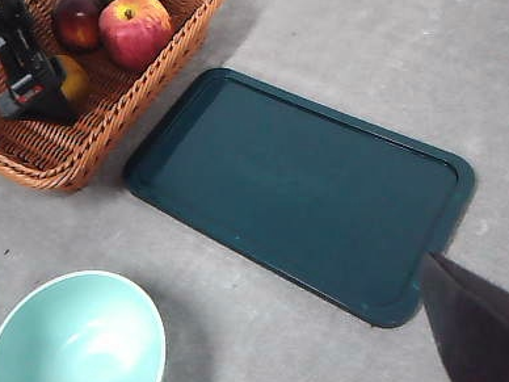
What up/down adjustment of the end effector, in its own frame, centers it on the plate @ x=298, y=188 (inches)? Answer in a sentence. Move 6.0 inches down.
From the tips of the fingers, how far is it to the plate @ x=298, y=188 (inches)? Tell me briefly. 15.1 inches, roughly.
